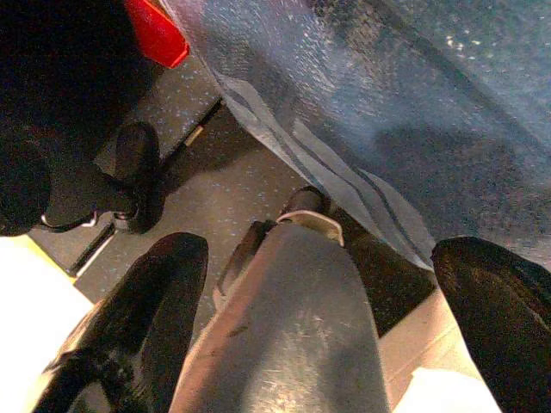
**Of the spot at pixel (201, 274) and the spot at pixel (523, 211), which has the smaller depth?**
spot at pixel (201, 274)

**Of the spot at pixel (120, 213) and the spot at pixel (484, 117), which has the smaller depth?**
spot at pixel (484, 117)

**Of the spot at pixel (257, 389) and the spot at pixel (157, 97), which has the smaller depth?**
spot at pixel (257, 389)

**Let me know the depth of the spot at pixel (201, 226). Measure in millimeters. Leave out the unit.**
605

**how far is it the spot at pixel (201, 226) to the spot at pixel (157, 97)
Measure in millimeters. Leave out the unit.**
228

